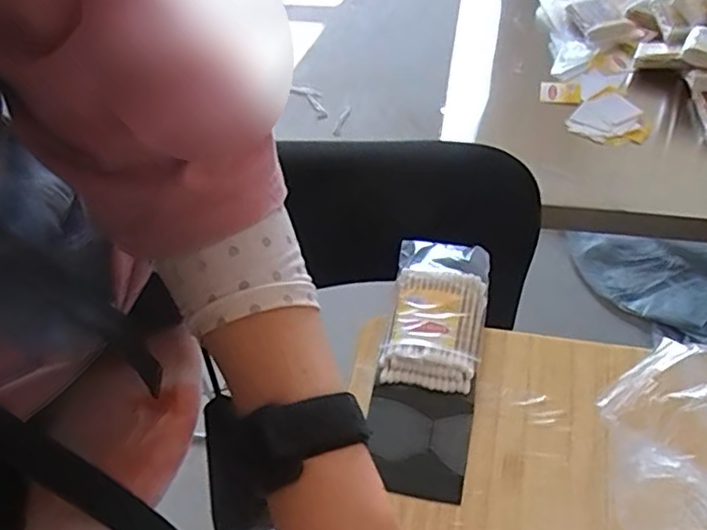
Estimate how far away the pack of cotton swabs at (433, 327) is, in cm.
40.1
